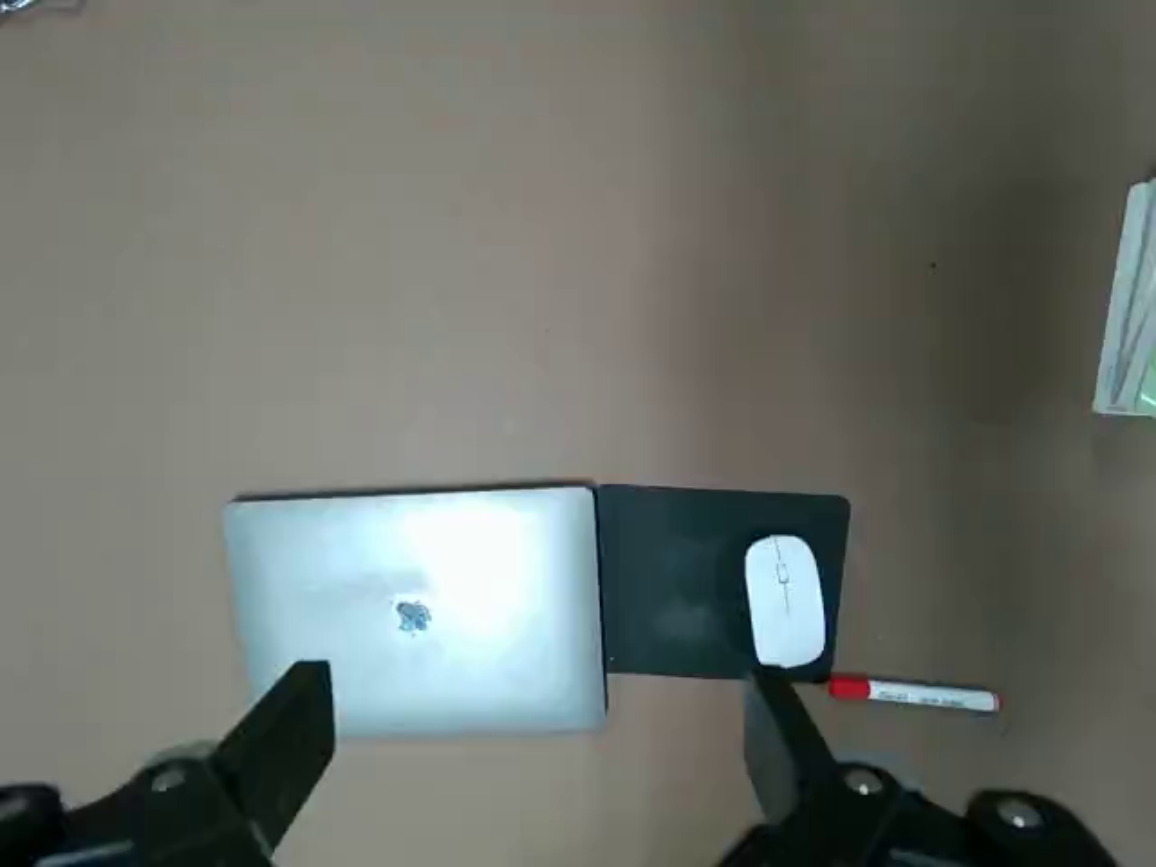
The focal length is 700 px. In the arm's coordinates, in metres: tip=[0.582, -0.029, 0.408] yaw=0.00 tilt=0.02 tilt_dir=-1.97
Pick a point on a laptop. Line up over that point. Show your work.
Laptop: at (447, 605)
Spot straight below the gripper: (582, 434)
Offset right in the picture ≈ -0.112 m
Offset up in the picture ≈ -0.142 m
Picture right, in the arm's axes = (cos(yaw), sin(yaw)) = (cos(0.00), sin(0.00)) = (1.000, 0.000)
Picture up, in the arm's axes = (-sin(yaw), cos(yaw)) = (0.000, 1.000)
Move = offset right × picture right + offset up × picture up = -0.112 × (1.000, 0.000) + (-0.142) × (0.000, 1.000) = (-0.112, -0.142) m
Target = tip + move = (0.582, -0.029) + (-0.112, -0.142) = (0.470, -0.171) m
Length of the move = √((-0.112)² + (-0.142)²) = 0.181 m
Lined up before moving (within 0.02 m)? 0.181 ≥ 0.02, so no
